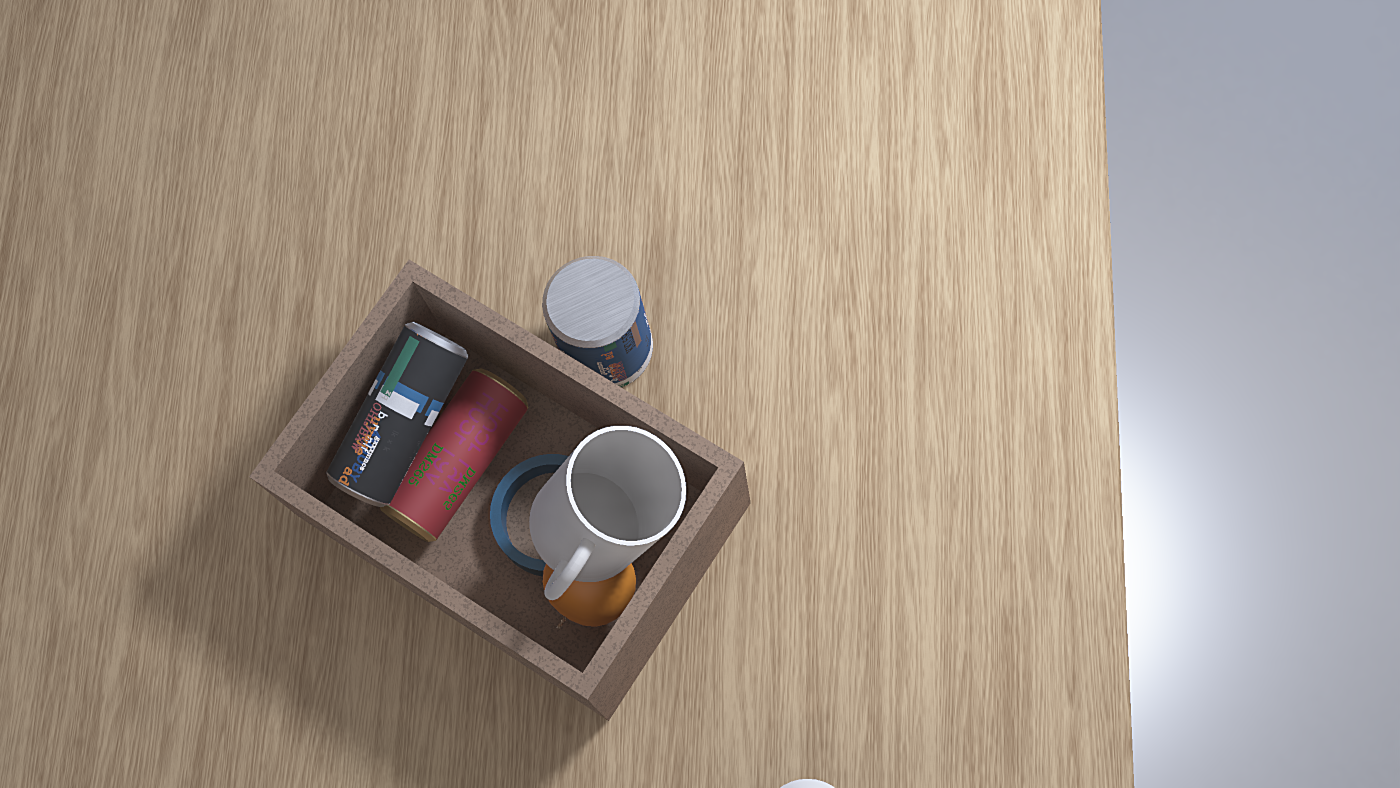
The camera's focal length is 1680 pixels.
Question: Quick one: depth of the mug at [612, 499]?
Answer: About 1.24 m from the camera.

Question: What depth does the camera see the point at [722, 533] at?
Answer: The depth is 1.28 m.

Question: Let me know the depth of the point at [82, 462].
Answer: I'd say 1.37 m.

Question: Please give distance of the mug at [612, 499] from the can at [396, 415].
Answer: Looks like 0.17 m.

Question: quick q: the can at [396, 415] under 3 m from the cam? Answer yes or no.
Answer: yes

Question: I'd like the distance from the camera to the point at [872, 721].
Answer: Its depth is about 1.26 m.

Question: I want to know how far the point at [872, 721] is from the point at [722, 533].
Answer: About 0.18 m.

